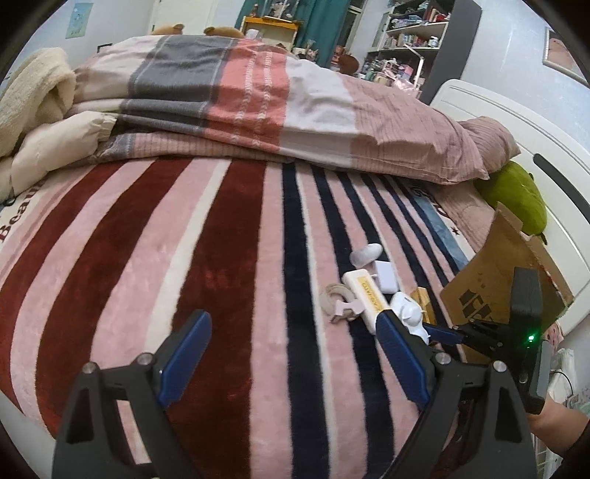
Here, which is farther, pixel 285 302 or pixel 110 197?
pixel 110 197

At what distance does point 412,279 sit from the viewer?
311 mm

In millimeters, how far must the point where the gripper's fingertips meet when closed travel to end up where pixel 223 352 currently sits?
91

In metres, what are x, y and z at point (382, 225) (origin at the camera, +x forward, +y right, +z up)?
(0.398, 0.166, 0.045)

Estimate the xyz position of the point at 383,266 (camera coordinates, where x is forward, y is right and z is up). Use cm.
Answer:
(30.2, 12.6, -2.4)

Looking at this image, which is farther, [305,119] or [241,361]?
[305,119]

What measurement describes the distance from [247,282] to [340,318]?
10.6 centimetres

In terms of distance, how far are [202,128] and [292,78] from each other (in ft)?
0.777

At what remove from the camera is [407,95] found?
502 millimetres

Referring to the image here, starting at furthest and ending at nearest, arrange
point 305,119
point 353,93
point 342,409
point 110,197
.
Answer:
point 353,93 > point 305,119 > point 110,197 > point 342,409

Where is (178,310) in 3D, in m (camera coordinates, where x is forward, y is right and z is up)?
(0.185, -0.107, -0.057)

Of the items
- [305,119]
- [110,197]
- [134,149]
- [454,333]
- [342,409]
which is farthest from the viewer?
[305,119]

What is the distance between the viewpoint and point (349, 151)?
45.5cm

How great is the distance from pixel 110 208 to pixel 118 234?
6.3cm

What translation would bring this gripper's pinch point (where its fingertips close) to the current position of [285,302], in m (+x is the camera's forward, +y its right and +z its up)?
(0.099, -0.008, -0.020)

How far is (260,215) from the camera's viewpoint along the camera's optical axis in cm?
31.8

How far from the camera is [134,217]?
243 millimetres

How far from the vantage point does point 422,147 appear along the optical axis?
461 millimetres

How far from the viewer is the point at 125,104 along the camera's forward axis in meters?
0.287

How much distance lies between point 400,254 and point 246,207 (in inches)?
10.18

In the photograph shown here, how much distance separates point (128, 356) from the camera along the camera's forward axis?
0.452 feet

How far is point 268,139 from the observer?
1.362 ft

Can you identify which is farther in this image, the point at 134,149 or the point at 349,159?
the point at 349,159

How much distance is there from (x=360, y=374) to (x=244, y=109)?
0.477m

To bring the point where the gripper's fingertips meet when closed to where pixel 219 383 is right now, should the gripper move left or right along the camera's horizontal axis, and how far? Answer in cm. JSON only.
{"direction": "left", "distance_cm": 6.0}

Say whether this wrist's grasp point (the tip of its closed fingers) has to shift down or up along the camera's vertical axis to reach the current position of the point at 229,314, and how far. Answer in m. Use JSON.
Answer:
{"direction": "down", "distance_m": 0.026}

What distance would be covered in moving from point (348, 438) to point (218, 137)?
1.605 feet
